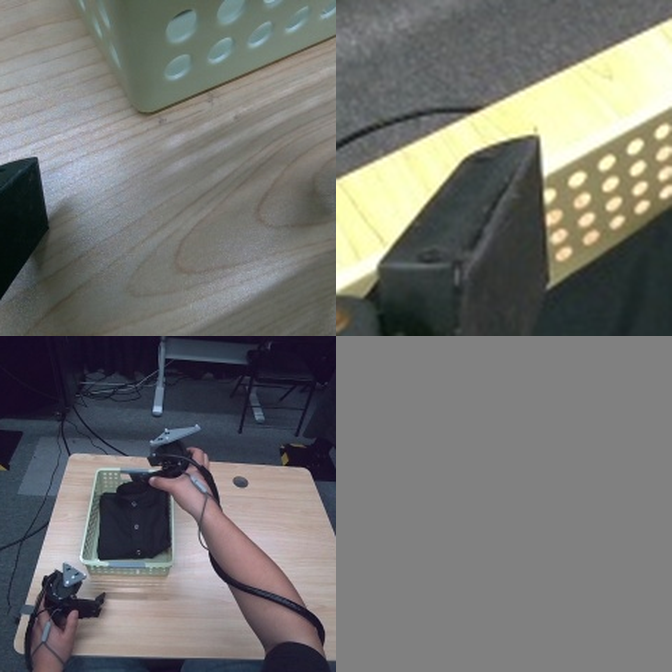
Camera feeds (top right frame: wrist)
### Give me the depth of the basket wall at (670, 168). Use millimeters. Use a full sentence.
From the viewpoint of this photo, the basket wall at (670, 168) is 324 mm away.

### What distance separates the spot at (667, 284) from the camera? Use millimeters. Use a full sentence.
From the lens, the spot at (667, 284) is about 294 mm away.

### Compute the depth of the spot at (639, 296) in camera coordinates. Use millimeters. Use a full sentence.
The spot at (639, 296) appears at a camera distance of 295 mm.

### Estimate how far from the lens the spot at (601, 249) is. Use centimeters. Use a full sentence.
The spot at (601, 249) appears at a camera distance of 34.2 cm.

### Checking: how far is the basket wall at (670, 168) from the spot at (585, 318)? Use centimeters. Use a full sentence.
The estimated distance from the spot at (585, 318) to the basket wall at (670, 168) is 8.4 cm.

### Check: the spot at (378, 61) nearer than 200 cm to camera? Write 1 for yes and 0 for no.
1

